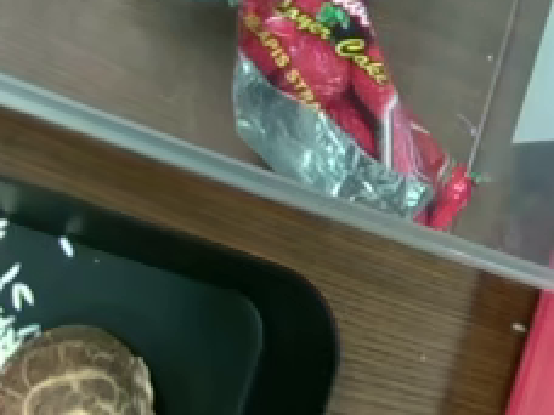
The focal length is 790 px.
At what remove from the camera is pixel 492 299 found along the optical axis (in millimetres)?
285

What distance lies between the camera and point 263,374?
0.839 ft

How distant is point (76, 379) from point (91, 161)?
0.065 metres

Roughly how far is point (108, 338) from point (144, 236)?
30 mm

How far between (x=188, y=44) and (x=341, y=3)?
0.065 meters

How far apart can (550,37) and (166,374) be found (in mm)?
170

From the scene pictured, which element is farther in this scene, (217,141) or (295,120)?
(217,141)

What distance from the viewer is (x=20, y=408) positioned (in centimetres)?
21.4

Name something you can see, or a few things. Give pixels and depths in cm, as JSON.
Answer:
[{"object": "red wrapper", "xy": [321, 40], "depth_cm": 21.0}]

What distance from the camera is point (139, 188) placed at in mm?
249

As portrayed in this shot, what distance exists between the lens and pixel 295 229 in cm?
26.3

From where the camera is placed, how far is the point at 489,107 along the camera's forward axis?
0.286m

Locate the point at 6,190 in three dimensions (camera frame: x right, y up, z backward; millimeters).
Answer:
(-72, 5, -227)

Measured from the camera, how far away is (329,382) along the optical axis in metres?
0.243

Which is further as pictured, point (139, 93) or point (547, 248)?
point (139, 93)

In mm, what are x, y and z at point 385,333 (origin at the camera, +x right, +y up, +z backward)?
(38, -44, -272)

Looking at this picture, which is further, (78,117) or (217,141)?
(217,141)

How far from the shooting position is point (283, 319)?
25.5 cm
